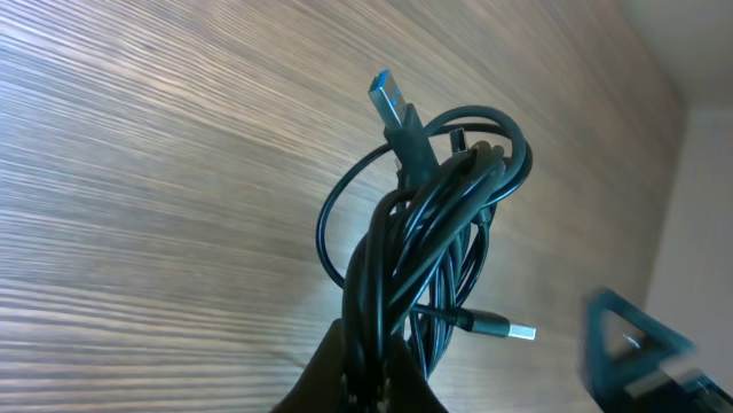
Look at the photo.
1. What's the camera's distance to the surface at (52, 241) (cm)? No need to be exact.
21 centimeters
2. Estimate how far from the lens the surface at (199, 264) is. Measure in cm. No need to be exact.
26 centimeters
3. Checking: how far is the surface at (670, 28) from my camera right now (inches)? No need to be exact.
23 inches
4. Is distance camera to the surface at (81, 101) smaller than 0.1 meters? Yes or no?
no
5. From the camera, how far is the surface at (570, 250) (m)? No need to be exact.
0.55 meters
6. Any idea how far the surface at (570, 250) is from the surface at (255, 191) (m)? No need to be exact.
0.48 meters
